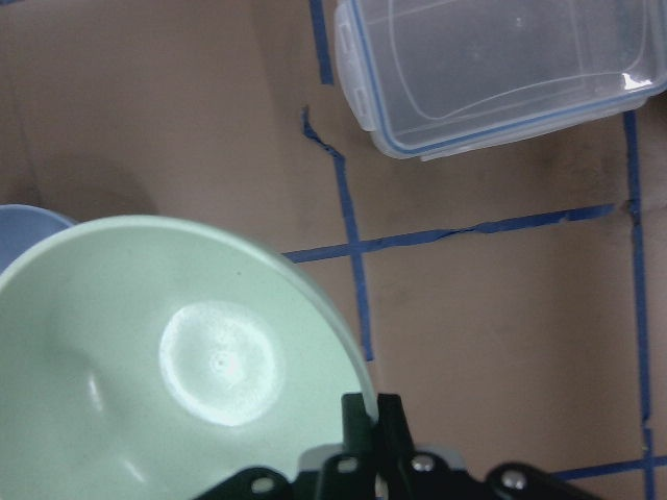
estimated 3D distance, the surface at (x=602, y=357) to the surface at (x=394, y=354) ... 18.4 cm
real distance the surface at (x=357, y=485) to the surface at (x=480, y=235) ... 32.8 cm
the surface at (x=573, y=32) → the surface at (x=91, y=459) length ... 41.7 cm
